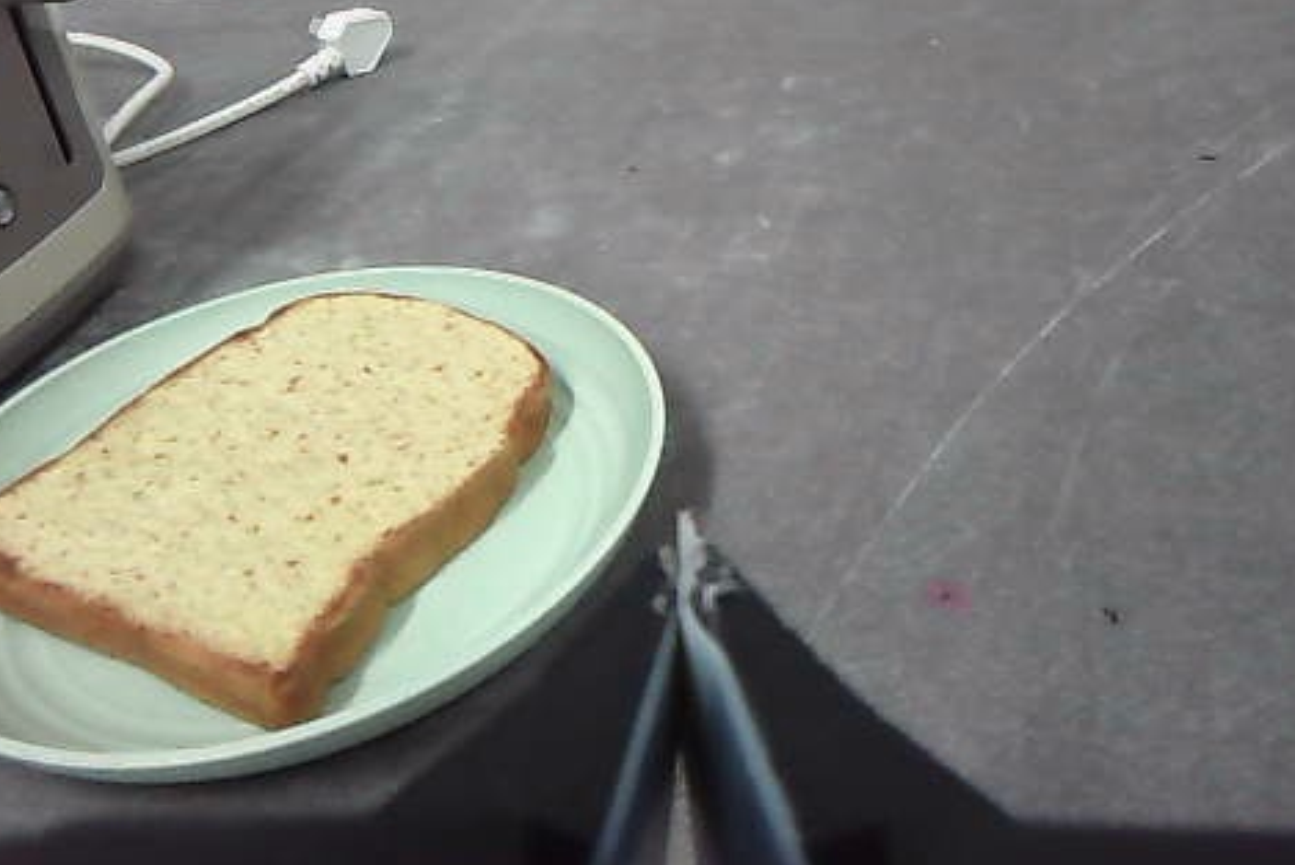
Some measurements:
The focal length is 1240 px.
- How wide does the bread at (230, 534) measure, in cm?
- Probably around 13.7 cm.
